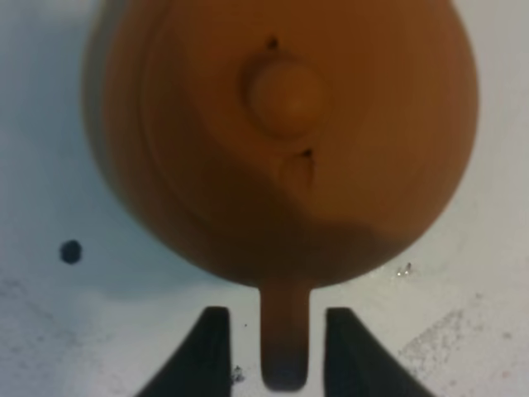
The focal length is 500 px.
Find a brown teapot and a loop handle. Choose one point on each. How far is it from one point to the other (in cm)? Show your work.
Brown teapot: at (281, 124), depth ~ 8.8 cm
Loop handle: at (287, 339), depth ~ 10.6 cm
Offset across the image ~ 4.3 cm
Depth offset = 10.6 - 8.8 = 1.8 cm
Straight-line distance = sqrt(offset across the image**2 + depth offset**2) = sqrt(4.3**2 + 1.8**2) = 4.7 cm
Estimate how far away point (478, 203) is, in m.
0.168
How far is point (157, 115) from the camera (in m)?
0.094
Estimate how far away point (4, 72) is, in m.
0.155
